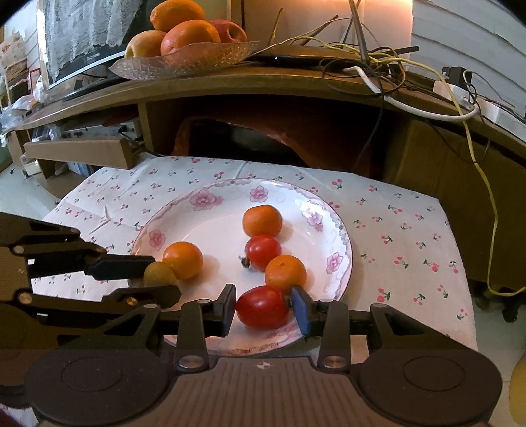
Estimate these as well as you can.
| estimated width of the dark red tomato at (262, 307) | 0.032m |
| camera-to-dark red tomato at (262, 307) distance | 0.145m |
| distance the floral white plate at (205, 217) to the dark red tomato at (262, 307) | 0.131m |
